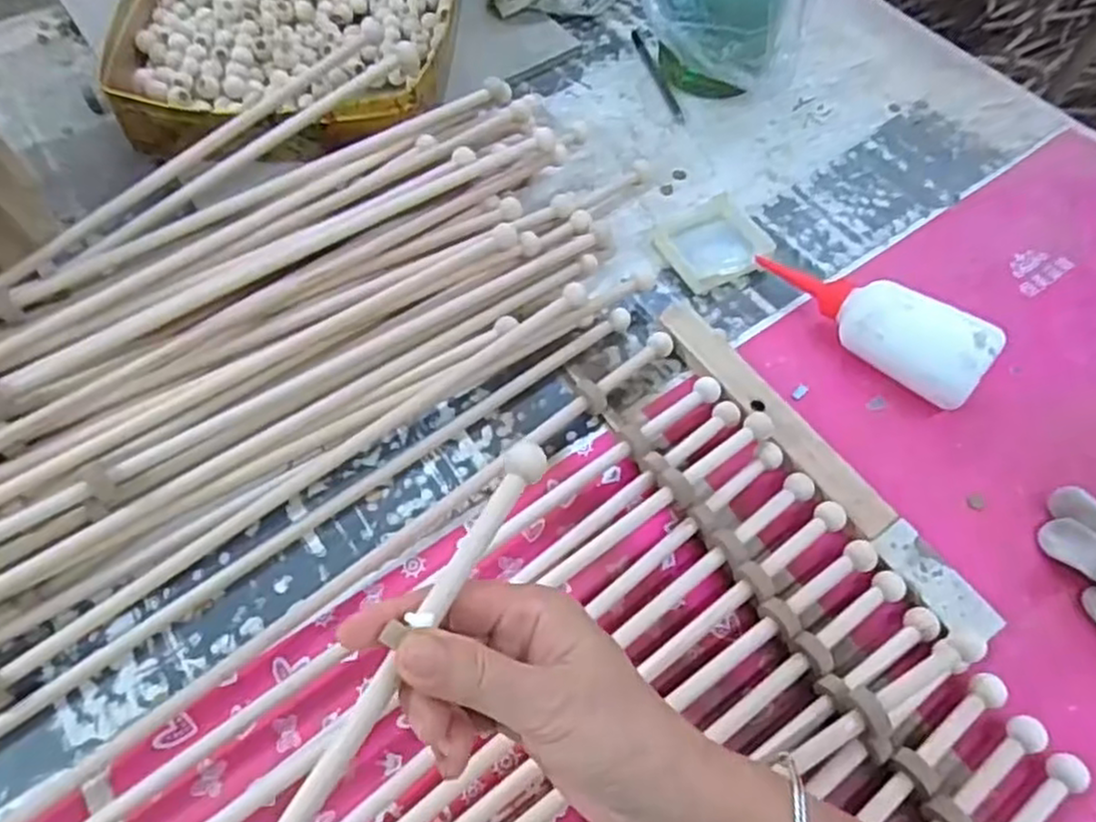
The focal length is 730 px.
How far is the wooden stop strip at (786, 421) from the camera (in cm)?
50.5
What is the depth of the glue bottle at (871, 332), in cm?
52.4
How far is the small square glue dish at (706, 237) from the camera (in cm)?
59.6
